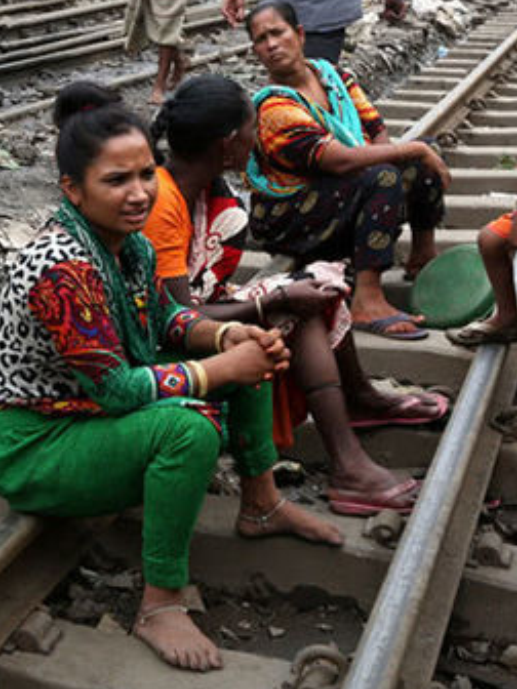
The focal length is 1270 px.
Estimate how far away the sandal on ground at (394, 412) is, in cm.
388.7
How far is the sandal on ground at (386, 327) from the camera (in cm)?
444.1
